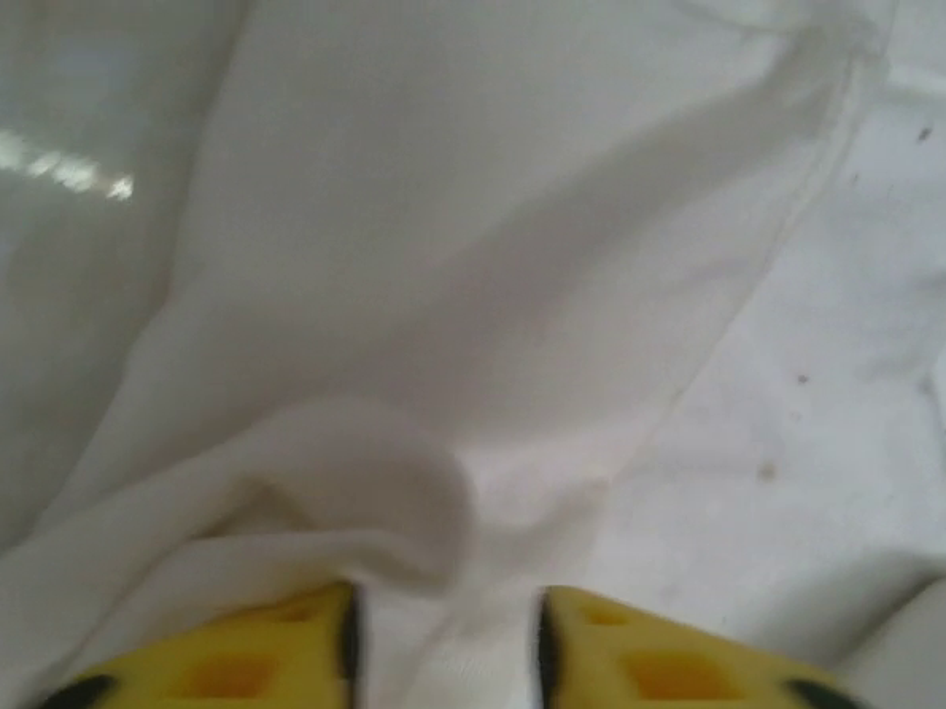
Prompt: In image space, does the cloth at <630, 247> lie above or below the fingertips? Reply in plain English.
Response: In the photo, the cloth at <630, 247> is above the fingertips.

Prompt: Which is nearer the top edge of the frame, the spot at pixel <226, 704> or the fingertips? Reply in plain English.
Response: The fingertips are nearer the top of the frame than the spot at pixel <226, 704>.

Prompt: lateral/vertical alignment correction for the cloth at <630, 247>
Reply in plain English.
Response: I'd say 3.5cm to the right and 4.3cm up.

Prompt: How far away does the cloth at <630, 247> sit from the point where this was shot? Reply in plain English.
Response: I'd estimate 12.2cm.

